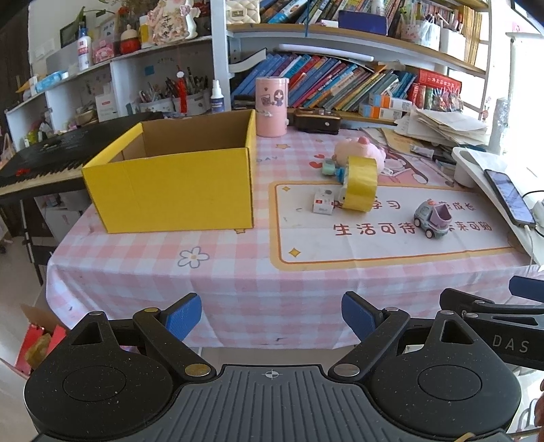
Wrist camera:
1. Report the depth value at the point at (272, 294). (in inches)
11.5in from the camera.
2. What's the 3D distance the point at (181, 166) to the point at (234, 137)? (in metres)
0.213m or so.
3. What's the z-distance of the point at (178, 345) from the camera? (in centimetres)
Maybe 7.0cm.
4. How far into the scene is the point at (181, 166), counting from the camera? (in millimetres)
Depth: 276mm.
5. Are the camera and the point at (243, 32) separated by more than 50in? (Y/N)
N
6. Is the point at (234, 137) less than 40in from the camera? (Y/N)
Y
